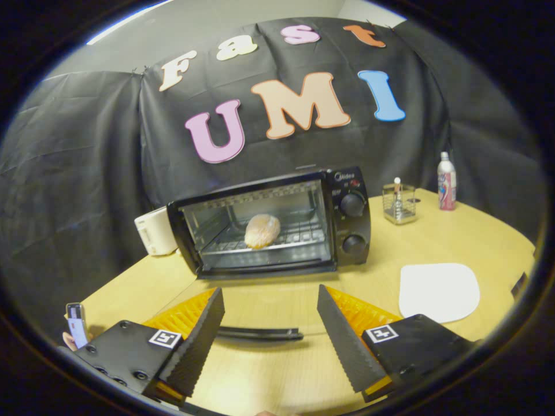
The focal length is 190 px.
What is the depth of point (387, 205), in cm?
49.4
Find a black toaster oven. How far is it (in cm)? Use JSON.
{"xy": [335, 234], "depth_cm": 28.3}
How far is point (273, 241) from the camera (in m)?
0.318
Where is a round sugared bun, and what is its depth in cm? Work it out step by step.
Location: (263, 227)
Opposite edges: (245, 229), (278, 235)
Apparent size = √((278 − 245)² + (235 − 229)²) = 34 px
Physical size ≈ 5.6 cm
Depth = focal length × physical size / apparent size = 190 × 5.6 / 34 = 31.3 cm
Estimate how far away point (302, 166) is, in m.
0.735
